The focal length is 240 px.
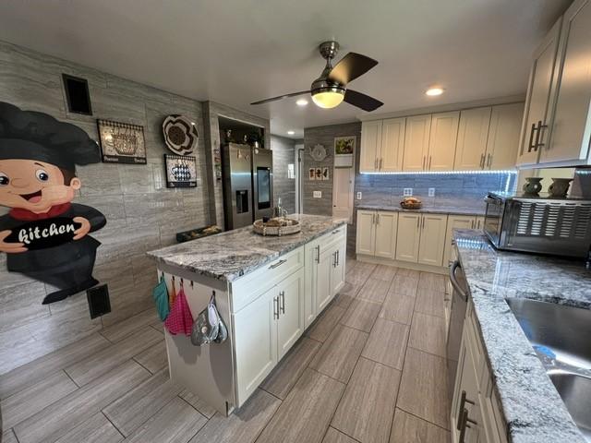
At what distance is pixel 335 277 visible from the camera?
8.79ft

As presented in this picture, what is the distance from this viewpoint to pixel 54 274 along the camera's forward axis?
2.00 m

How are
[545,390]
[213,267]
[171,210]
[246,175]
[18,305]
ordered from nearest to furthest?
[545,390] → [213,267] → [18,305] → [171,210] → [246,175]

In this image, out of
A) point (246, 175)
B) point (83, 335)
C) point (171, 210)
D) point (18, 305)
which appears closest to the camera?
point (18, 305)

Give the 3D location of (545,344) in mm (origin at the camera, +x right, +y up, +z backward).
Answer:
(1139, -562, -1111)

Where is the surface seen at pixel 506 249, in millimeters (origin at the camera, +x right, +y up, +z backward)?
(1479, -197, -1709)

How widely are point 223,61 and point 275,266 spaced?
1.74 metres

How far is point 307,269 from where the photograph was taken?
2053 millimetres

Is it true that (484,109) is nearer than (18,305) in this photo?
No

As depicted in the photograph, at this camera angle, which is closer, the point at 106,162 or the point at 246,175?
the point at 106,162

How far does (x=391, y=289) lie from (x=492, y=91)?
2576 millimetres

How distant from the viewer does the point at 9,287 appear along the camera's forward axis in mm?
1815

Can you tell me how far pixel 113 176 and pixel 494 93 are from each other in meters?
4.20

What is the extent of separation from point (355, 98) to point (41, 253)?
2.79 m

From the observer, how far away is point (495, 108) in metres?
3.05

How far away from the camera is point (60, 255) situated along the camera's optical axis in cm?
202

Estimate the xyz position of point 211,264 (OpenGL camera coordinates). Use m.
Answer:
(-0.48, -0.25, -1.41)

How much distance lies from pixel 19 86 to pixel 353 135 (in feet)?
13.1

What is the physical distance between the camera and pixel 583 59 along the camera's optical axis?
118 cm

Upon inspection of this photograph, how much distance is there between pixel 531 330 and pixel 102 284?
10.3 ft

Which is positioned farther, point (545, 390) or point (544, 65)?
point (544, 65)

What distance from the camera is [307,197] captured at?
4.94 meters

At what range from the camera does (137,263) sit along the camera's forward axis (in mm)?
2553
